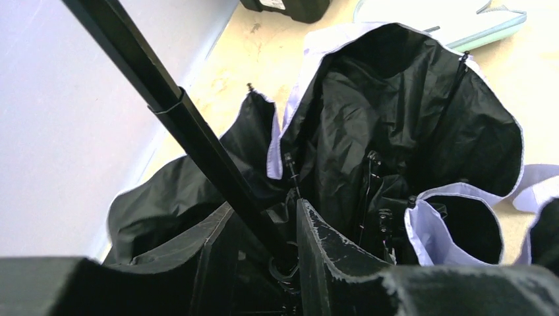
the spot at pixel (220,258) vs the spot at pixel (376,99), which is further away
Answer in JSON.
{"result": "spot at pixel (376,99)"}

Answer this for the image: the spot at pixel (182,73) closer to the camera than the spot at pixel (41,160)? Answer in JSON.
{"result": false}

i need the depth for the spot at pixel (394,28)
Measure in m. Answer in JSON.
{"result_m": 0.211}

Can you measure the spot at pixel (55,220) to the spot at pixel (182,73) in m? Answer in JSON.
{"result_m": 0.319}

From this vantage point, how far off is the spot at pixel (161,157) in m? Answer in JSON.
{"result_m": 0.508}

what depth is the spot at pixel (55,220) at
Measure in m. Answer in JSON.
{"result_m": 0.431}

